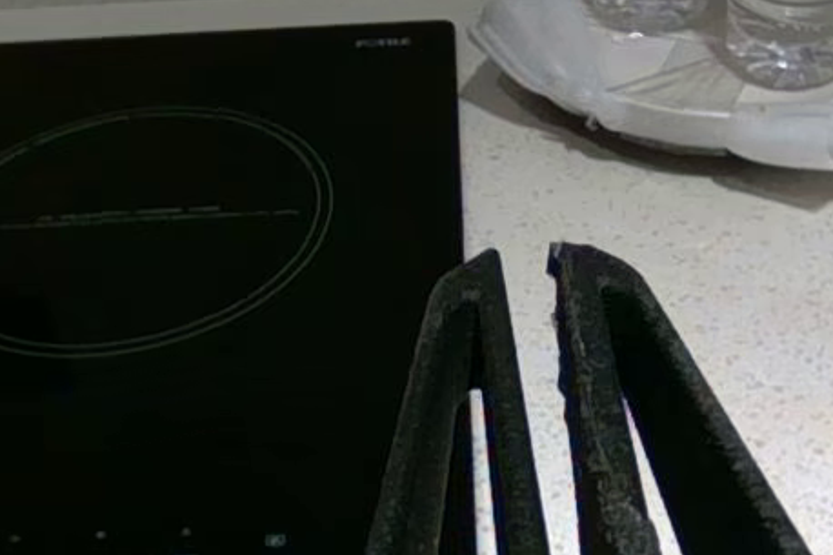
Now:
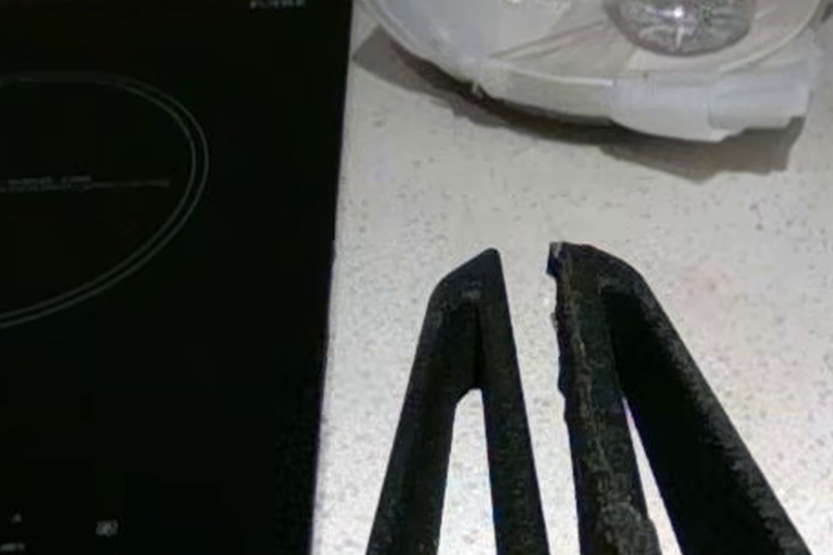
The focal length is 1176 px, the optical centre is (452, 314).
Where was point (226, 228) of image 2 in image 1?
[358, 255]
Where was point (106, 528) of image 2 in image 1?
[274, 541]
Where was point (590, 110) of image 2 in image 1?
[707, 141]
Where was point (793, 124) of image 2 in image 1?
out of view
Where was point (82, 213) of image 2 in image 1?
[215, 241]
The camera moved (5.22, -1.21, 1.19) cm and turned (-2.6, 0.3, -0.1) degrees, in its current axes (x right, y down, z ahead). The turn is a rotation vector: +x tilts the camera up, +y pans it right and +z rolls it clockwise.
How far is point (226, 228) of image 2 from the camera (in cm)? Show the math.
Same point in image 1: (358, 255)
Lens distortion: small
With the camera's turn undone = (358, 255) rotated by (2.6, -0.3, 0.1) degrees = (352, 201)
Disparity in x = 352 - 226 = 126 px
Pixels from centre = 352 - 452 = -100 px
Depth = (focal length * move right - pixels from centre * move ahead) / disparity = (1176 * 5.22 - (-100) * 1.19) / 126 = (6138.72 - (-119)) / 126 = 6257.72 / 126 = 49.7 cm
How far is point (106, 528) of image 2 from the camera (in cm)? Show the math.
Same point in image 1: (274, 541)
Lens distortion: small
With the camera's turn undone = (274, 541) rotated by (2.6, -0.3, 0.1) degrees = (269, 486)
Disparity in x = 269 - 106 = 163 px
Pixels from centre = 269 - 452 = -183 px
Depth = (focal length * move right - pixels from centre * move ahead) / disparity = (1176 * 5.22 - (-183) * 1.19) / 163 = (6138.72 - (-217.77)) / 163 = 6356.49 / 163 = 39.0 cm
